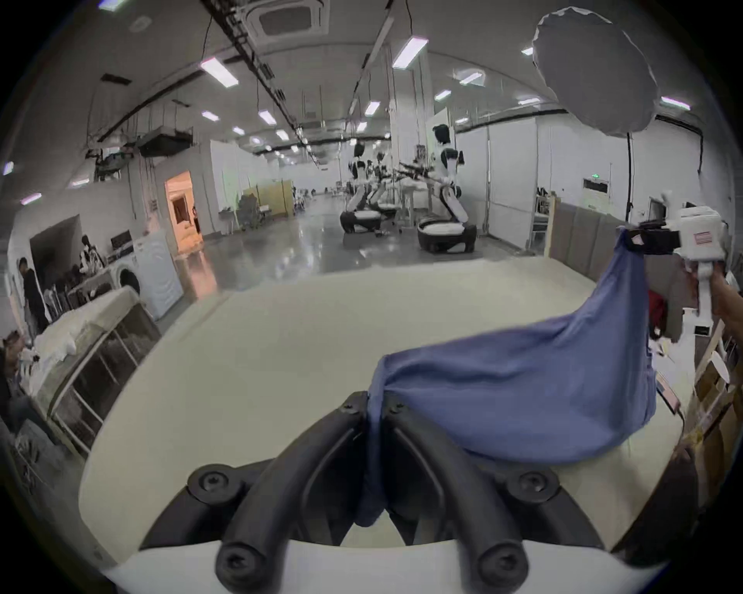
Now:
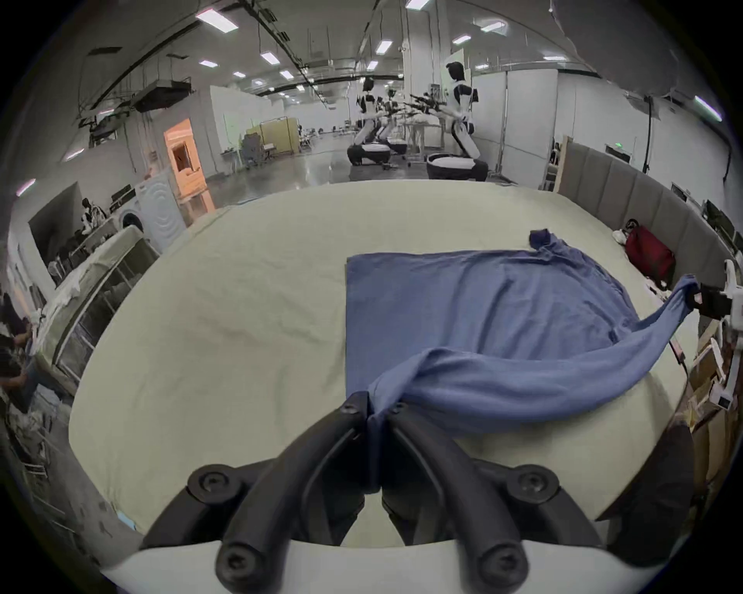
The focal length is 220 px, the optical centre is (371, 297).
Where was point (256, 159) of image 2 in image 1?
[252, 221]
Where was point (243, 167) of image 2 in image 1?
[239, 228]
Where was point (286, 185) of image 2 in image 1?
[281, 250]
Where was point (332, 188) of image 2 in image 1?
[330, 278]
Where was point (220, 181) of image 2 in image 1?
[217, 240]
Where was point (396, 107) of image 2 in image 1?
[386, 172]
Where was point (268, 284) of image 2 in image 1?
[281, 411]
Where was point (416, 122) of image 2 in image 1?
[405, 186]
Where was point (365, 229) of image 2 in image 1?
[370, 343]
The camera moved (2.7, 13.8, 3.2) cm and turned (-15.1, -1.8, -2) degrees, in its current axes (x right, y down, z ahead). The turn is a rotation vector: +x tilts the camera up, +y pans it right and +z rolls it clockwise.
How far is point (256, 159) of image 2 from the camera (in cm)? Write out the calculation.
Match in image 1: (252, 221)
Lens distortion: too large to triangulate
Depth ~ 479.0 cm
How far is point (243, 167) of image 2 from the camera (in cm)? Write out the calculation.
Match in image 1: (239, 228)
Lens distortion: too large to triangulate
Depth ~ 485.1 cm
